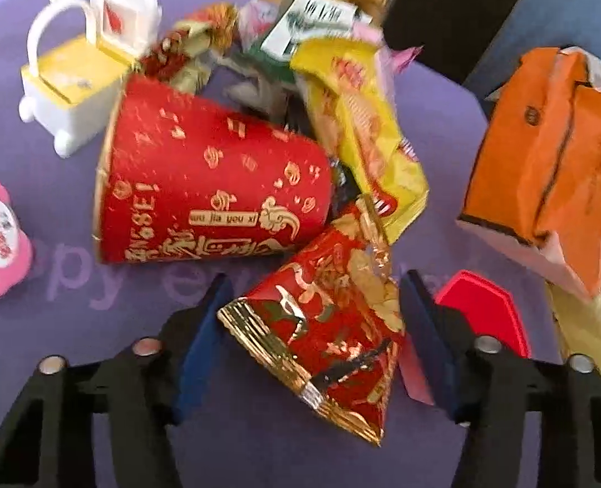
**Question:** How far is point <584, 292> from me, looking through this camera, in m? Just the number.
**Answer:** 0.141

**Question:** If I'm looking through this camera, how far away is point <412, 390>, in m? Just the number.
**Answer:** 0.146

**Question:** Could you tell me how far apart point <586, 284> and point <83, 31> really are, in m? Just the number.
**Answer:** 0.379

**Question:** is point <72, 52> nearer to camera compared to point <83, 31>
Yes or no?
**Answer:** yes

**Question:** From the camera, how far is point <586, 284>, in m? Just the number.
**Answer:** 0.138

**Question:** i need the depth for point <547, 59>
Measure in m. Just the number.
**Answer:** 0.151

